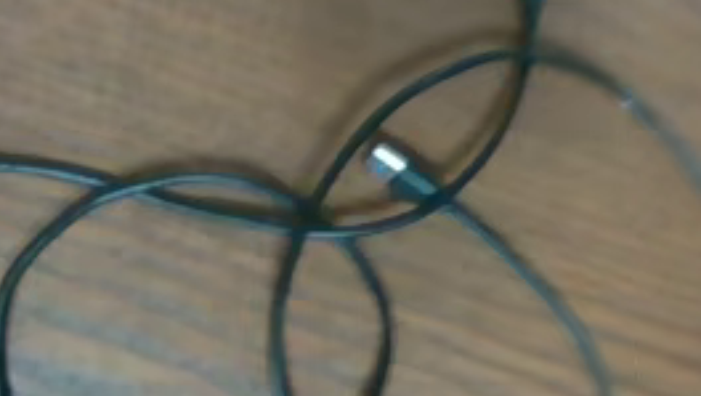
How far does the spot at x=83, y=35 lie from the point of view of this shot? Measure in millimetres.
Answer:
About 320 mm.
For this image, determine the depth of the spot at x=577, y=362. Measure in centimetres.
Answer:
Estimated at 34.1 cm.
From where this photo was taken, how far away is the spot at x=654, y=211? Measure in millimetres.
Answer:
356 mm, roughly.
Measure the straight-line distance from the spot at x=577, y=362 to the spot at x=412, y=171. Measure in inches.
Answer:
4.1 in
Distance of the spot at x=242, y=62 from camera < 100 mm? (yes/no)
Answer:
no
